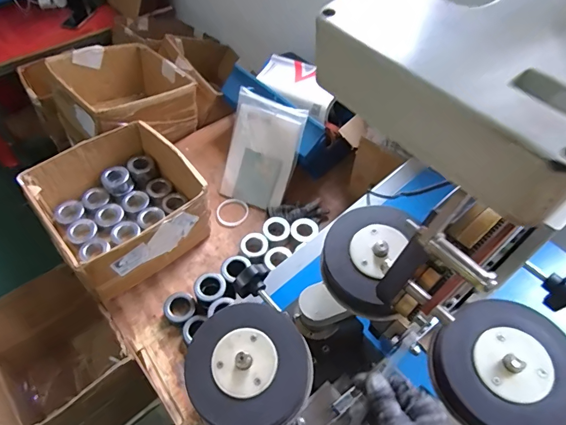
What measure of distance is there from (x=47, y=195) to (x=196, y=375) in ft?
2.367

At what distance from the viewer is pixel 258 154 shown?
1.021m

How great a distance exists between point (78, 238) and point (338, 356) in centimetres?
70.0

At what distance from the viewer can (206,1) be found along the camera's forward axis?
164.7cm

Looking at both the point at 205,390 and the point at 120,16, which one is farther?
the point at 120,16

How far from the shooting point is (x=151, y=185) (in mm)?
1020

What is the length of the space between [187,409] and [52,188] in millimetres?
595

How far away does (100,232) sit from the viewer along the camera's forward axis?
36.90 inches

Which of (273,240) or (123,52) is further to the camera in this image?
(123,52)

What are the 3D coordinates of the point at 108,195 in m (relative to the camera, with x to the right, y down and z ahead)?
(-0.457, -0.044, 1.001)

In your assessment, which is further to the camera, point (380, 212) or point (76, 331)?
point (76, 331)

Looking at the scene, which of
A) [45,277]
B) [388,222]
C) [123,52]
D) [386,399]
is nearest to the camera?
[386,399]

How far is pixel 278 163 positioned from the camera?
100.9 cm

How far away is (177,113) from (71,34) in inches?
29.42

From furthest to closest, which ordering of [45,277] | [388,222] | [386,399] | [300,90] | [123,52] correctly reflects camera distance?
[123,52], [300,90], [45,277], [388,222], [386,399]

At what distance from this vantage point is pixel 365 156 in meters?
0.958

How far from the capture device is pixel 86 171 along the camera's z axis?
959mm

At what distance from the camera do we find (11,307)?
2.930ft

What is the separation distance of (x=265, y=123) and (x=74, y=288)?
2.108 ft

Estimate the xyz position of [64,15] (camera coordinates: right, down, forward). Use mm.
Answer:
(-882, -793, 1535)

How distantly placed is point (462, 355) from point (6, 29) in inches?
70.99

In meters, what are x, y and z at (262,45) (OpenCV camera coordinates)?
(-0.100, -0.801, 1.876)

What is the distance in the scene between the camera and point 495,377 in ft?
1.294
